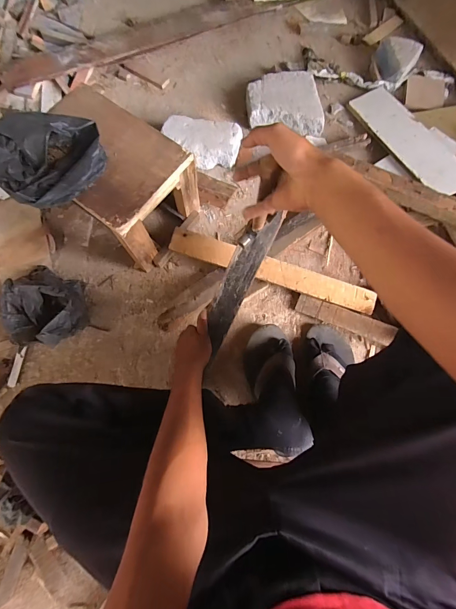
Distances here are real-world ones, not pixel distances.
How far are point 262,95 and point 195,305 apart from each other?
625 mm

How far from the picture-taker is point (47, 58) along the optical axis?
0.923 m

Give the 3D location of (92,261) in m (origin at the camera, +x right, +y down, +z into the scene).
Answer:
(-0.344, -0.113, 0.818)

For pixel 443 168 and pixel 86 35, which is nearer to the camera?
pixel 443 168

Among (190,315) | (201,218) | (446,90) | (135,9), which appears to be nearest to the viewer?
(190,315)

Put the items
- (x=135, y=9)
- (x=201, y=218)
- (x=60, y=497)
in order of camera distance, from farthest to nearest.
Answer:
1. (x=135, y=9)
2. (x=201, y=218)
3. (x=60, y=497)

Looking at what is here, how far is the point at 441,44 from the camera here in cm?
98.1

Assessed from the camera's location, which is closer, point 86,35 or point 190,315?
point 190,315

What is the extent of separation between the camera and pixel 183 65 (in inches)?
38.85

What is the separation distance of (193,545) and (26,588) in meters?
0.585

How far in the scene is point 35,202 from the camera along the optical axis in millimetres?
590

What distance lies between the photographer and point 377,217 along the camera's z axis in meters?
0.290

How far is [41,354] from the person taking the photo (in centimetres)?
75.7

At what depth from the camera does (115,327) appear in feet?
2.534

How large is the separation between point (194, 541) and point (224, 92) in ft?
3.632

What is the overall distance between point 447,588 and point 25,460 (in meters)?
0.502

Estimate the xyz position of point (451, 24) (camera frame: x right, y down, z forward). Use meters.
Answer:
(0.710, -0.889, 0.970)

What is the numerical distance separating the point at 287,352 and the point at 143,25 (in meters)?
1.151

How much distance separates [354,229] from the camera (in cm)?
30.8

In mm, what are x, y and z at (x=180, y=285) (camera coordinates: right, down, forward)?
(-118, -49, 807)

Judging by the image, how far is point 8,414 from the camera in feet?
1.481

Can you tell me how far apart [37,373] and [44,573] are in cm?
38.5
